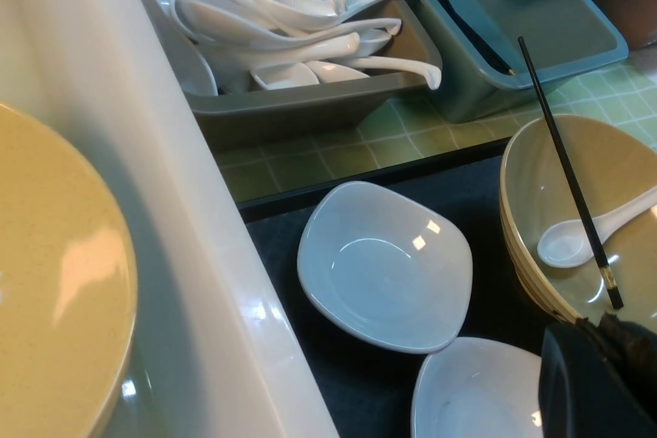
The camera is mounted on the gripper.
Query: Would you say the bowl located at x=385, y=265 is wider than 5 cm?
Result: Yes
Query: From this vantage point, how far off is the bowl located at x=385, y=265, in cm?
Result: Roughly 42.2 cm.
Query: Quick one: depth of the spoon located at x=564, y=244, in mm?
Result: Looks like 486 mm.
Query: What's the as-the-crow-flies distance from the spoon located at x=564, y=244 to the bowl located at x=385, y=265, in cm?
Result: The distance is about 17.0 cm.
